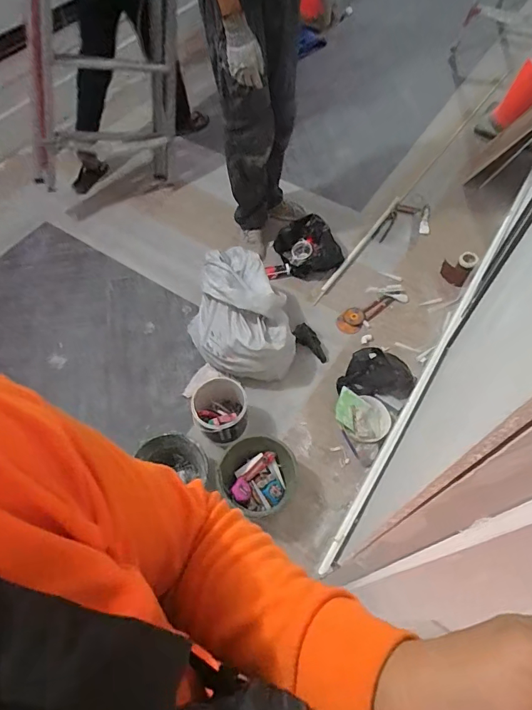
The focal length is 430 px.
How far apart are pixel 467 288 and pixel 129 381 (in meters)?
1.376

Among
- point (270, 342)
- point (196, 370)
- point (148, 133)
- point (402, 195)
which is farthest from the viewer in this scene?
point (402, 195)

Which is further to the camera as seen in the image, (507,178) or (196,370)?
(507,178)

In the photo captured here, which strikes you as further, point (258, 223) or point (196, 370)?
point (258, 223)

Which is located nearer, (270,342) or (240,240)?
(270,342)

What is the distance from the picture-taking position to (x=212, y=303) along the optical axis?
4.893 ft

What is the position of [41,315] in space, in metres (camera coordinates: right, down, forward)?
(-0.859, -0.150, 1.644)

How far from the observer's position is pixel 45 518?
0.640 feet

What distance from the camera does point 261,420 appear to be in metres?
1.540

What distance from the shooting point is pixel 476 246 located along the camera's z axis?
1814 millimetres

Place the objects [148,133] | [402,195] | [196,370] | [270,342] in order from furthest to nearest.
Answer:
[402,195], [148,133], [196,370], [270,342]

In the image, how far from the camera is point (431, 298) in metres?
1.756

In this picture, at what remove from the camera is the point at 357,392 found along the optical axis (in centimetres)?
151.7

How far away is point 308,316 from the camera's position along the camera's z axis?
172.8 centimetres

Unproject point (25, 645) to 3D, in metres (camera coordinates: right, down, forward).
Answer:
(-0.092, 0.111, 0.164)

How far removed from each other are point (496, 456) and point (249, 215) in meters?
1.676

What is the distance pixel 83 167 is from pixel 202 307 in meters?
0.869

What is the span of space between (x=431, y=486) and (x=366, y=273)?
1548 millimetres

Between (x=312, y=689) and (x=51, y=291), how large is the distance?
5.729 ft

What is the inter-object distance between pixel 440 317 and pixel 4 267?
1793 mm

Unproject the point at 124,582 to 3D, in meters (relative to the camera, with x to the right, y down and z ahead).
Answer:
(-0.072, 0.116, 0.219)

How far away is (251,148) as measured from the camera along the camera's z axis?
1.535 metres

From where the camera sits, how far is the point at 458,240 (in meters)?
1.851
